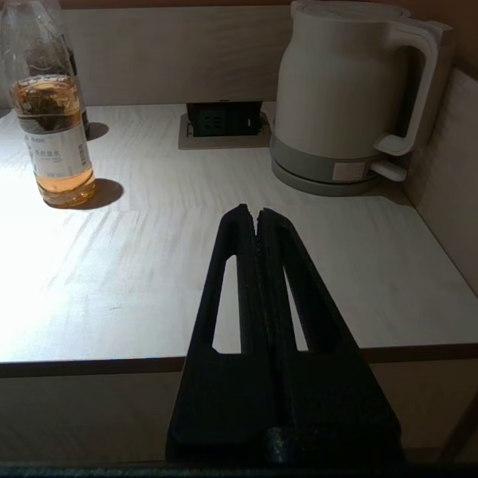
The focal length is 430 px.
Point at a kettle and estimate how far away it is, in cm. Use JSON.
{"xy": [336, 140], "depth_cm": 45.8}
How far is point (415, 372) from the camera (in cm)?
34.1
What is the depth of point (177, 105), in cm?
73.0
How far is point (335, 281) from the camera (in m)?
0.39
